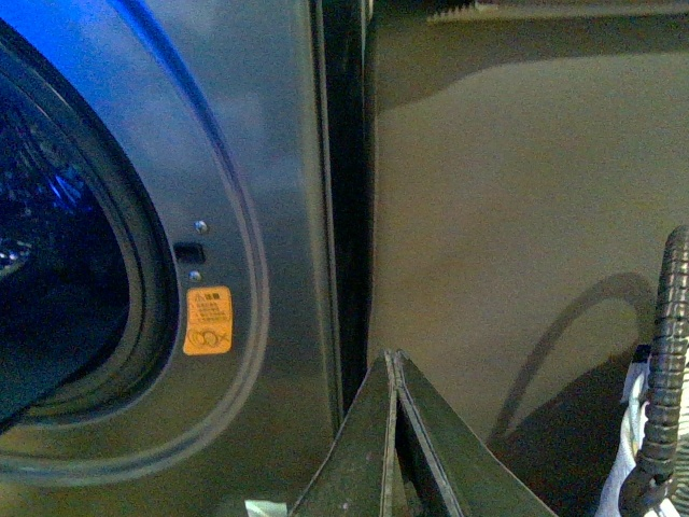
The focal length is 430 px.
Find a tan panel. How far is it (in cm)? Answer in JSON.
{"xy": [517, 215], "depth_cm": 26.3}
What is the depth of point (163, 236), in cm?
27.3
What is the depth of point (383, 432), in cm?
7.3
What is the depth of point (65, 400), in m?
0.378
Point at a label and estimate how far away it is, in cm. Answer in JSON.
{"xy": [208, 320], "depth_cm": 30.5}
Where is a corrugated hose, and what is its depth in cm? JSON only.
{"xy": [668, 345], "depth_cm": 17.1}
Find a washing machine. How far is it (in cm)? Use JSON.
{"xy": [280, 215], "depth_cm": 25.2}
